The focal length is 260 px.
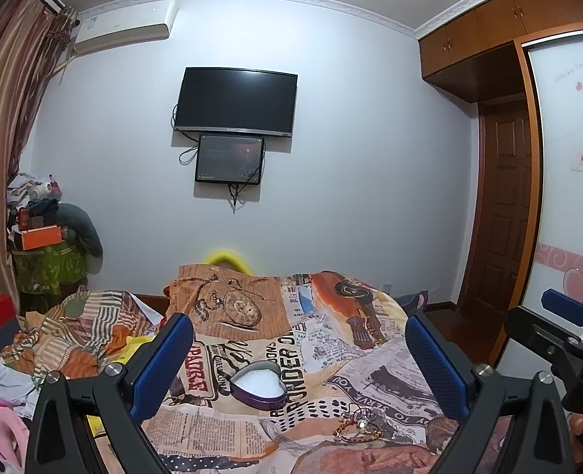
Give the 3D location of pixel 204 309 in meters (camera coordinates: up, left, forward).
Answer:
(-0.209, 0.254, 0.692)

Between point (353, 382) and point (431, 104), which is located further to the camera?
point (431, 104)

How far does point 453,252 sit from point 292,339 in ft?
6.77

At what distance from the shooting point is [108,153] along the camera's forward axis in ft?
4.31

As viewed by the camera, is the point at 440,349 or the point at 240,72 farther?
the point at 240,72

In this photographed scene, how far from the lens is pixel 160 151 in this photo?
1.40 m

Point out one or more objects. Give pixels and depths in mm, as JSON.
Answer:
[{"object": "bed", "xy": [233, 444], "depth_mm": 262}, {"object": "heart-shaped purple box", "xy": [258, 387], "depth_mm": 389}]

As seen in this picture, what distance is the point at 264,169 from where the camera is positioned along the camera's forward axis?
156.0cm

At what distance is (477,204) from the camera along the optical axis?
182.7 cm

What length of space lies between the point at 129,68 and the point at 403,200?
2.27m

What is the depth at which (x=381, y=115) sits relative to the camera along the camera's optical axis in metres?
1.64

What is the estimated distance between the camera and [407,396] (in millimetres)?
360

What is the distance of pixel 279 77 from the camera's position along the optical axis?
1397 millimetres

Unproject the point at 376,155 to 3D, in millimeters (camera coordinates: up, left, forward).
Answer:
(590, -607, 1688)

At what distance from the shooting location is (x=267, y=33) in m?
1.37

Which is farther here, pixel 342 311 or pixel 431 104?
pixel 431 104

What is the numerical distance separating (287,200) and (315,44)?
118.9 cm

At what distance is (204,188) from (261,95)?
2.230 ft
